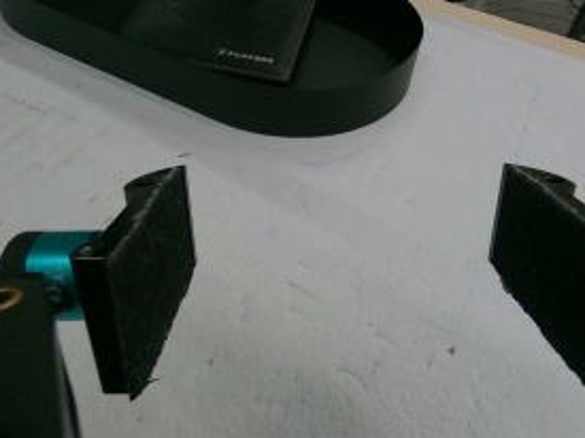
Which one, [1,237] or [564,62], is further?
[564,62]

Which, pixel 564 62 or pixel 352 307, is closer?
pixel 352 307

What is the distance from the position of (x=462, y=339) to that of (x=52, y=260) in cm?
14.3

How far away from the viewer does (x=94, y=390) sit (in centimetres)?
15.2

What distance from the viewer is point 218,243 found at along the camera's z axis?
194mm

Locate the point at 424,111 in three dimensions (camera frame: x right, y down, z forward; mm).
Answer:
(76, -62, 263)

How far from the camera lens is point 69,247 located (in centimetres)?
8.5

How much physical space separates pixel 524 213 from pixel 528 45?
28.0 cm

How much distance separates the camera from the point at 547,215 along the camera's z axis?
3.45 inches

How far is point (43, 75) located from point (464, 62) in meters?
0.258

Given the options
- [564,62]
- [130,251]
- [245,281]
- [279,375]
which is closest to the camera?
[130,251]

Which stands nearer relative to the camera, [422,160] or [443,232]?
[443,232]

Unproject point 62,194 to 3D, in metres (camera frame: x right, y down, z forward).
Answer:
(-0.102, -0.011, 0.208)

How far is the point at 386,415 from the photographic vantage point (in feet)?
0.495

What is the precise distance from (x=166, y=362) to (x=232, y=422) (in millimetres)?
31

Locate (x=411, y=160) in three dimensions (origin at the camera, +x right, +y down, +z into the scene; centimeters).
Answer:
(6.1, -3.0, 23.5)

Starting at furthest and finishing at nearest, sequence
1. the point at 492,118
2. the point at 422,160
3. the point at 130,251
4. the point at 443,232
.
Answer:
the point at 492,118
the point at 422,160
the point at 443,232
the point at 130,251

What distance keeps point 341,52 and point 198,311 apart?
0.663ft

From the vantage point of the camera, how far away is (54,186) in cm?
21.1

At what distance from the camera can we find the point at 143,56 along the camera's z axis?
0.243 m

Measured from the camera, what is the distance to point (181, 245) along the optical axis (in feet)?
0.352

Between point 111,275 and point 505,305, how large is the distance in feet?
0.518

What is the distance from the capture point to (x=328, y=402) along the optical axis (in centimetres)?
15.3
